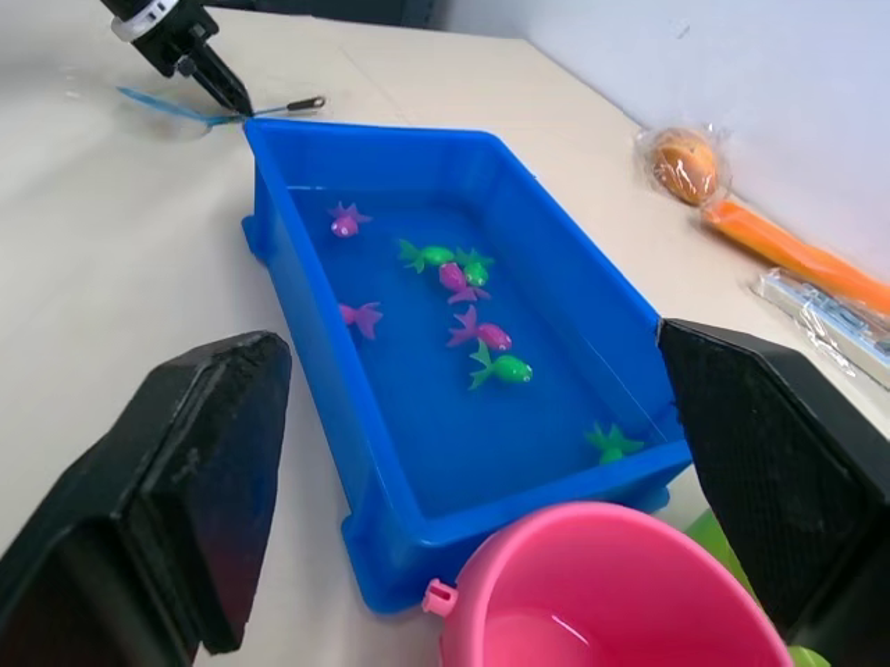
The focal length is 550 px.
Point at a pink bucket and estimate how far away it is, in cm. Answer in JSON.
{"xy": [588, 584], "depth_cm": 20.4}
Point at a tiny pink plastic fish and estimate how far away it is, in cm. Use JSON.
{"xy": [348, 218], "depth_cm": 37.5}
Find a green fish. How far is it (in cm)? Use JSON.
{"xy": [511, 368], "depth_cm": 31.7}
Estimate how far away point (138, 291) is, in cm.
31.1
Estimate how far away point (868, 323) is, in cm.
51.6
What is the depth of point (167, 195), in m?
0.378
